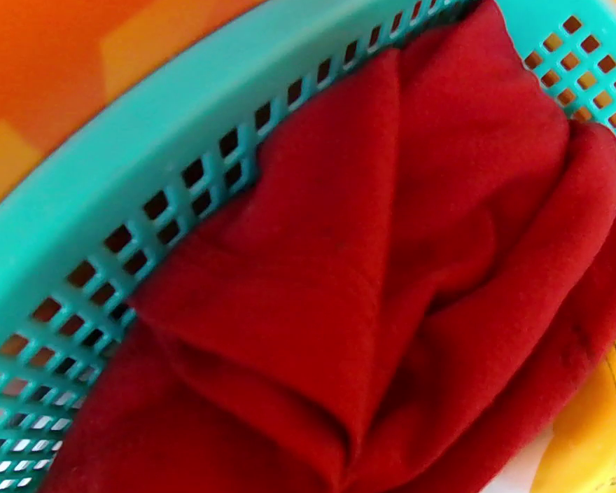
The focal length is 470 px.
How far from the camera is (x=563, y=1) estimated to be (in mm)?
148

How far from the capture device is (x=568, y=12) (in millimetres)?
150

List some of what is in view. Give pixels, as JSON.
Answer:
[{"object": "dark red T-shirt", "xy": [390, 272]}, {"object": "teal basket", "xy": [40, 209]}]

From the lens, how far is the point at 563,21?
156 mm

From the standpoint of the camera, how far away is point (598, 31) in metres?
0.146
